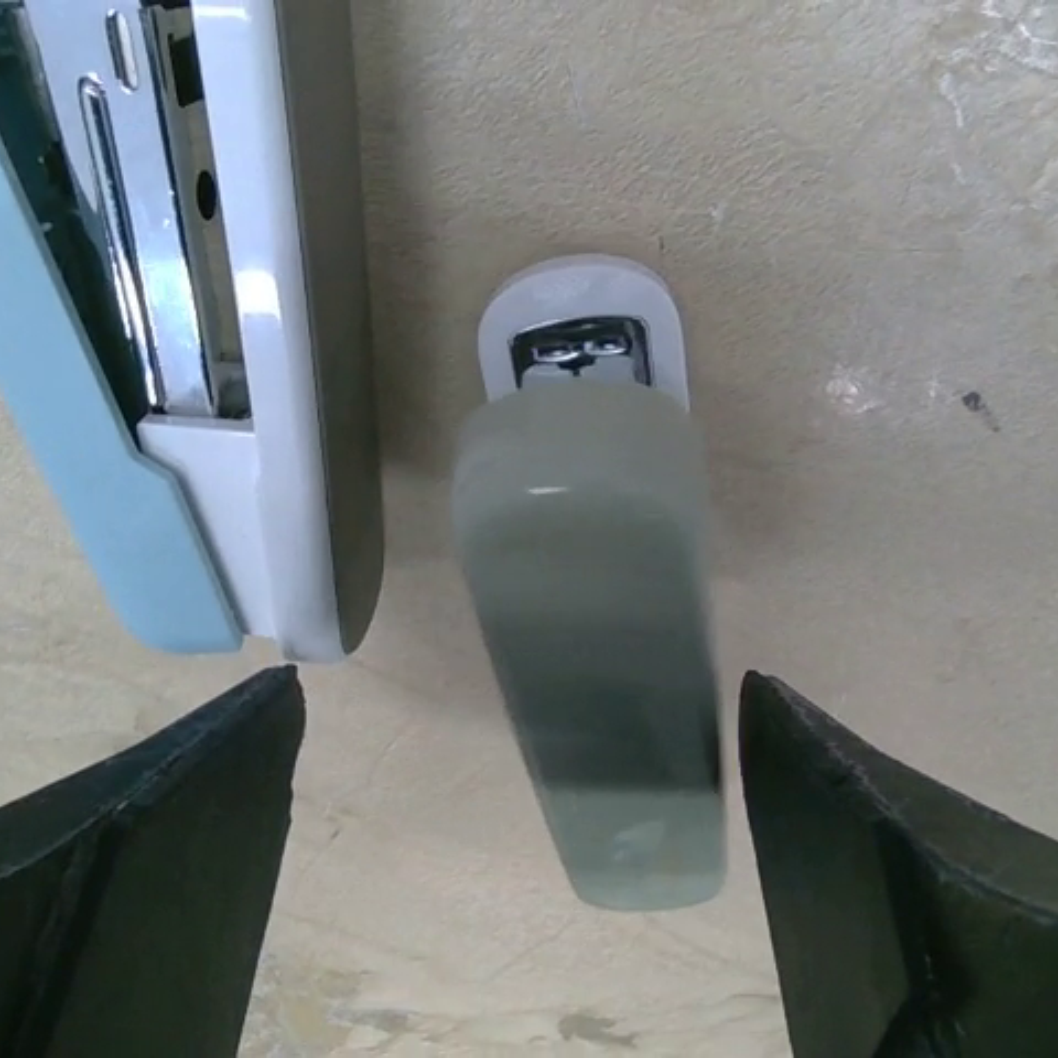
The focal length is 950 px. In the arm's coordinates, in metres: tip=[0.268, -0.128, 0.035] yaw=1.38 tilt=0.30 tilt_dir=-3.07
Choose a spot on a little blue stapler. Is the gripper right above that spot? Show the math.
Little blue stapler: pixel (117, 142)
Where the gripper would land: (519, 692)
Error right in the picture ≈ -0.046 m
Error up in the picture ≈ 0.080 m
Picture right, in the arm's axes = (cos(yaw), sin(yaw)) = (cos(1.38), sin(1.38)) = (0.190, 0.982)
Picture up, in the arm's axes = (-sin(yaw), cos(yaw)) = (-0.982, 0.190)
Move = error right × picture right + error up × picture up = -0.046 × (0.190, 0.982) + 0.080 × (-0.982, 0.190) = (-0.087, -0.030) m
Target = tip + move = (0.268, -0.128) + (-0.087, -0.030) = (0.181, -0.158) m
Length of the move = √((-0.087)² + (-0.030)²) = 0.092 m
Lined up (within 0.02 m)? 0.092 ≥ 0.02, so no
